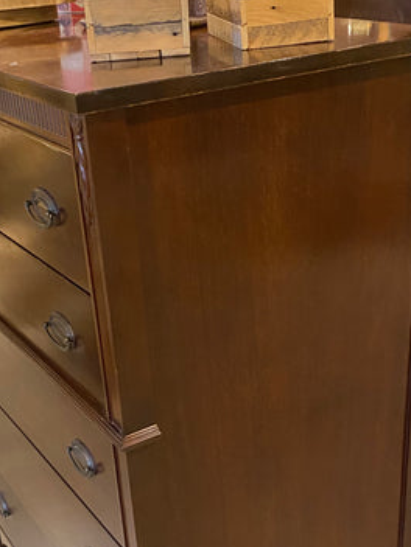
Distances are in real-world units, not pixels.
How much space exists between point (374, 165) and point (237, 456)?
0.39m

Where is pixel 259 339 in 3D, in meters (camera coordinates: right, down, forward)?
(0.06, 0.08, 0.96)

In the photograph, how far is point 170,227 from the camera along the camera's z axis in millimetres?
843

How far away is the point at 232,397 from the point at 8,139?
1.32 ft

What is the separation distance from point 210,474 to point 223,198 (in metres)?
0.35

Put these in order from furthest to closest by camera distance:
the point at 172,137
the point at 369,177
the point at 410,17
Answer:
1. the point at 410,17
2. the point at 369,177
3. the point at 172,137

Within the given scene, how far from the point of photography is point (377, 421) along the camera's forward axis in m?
1.12

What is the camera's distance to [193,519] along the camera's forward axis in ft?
3.23

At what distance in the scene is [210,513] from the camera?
999 millimetres

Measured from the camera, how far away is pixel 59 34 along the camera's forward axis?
47.3 inches

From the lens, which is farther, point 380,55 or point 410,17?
point 410,17

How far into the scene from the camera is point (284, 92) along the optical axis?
876mm

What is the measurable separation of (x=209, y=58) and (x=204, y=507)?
1.74 ft

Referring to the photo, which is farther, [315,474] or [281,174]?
[315,474]

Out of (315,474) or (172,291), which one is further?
(315,474)

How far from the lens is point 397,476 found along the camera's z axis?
1.19 meters

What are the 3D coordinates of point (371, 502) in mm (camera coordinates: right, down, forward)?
(247, 341, 1168)

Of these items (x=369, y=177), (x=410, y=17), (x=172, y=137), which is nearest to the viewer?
(x=172, y=137)

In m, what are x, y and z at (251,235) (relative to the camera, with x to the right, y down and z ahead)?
(0.05, -0.04, 0.91)

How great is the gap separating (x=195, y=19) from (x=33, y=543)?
3.04 ft

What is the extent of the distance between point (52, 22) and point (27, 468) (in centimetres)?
73

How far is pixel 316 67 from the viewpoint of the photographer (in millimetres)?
867

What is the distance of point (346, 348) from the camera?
1043mm
